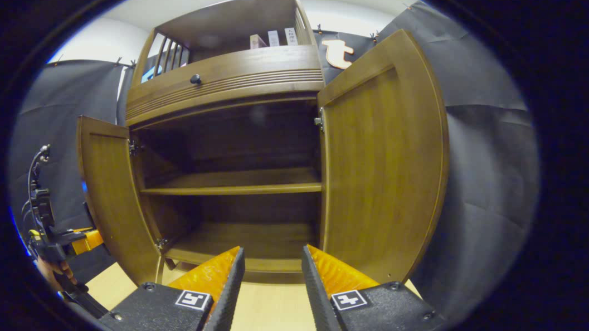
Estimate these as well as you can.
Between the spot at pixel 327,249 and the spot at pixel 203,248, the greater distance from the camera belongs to the spot at pixel 203,248.
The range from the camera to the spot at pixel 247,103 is 0.360 metres.
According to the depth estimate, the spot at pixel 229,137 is 0.666 metres from the camera.
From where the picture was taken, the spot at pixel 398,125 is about 0.135 metres away.
